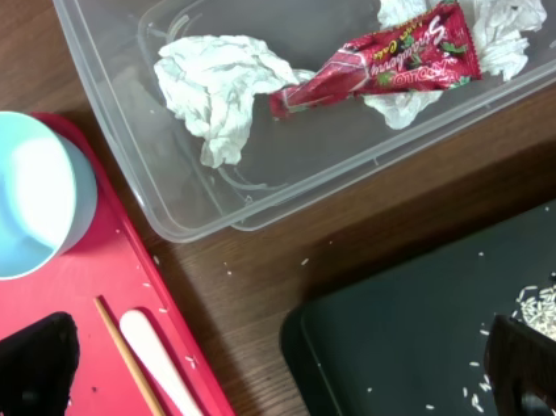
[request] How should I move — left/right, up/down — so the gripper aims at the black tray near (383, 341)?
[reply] 0.070 metres to the right and 0.158 metres down
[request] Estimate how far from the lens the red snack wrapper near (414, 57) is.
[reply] Around 0.270 metres
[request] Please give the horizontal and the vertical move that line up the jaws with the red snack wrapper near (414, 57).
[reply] 0.083 metres to the right and 0.029 metres up
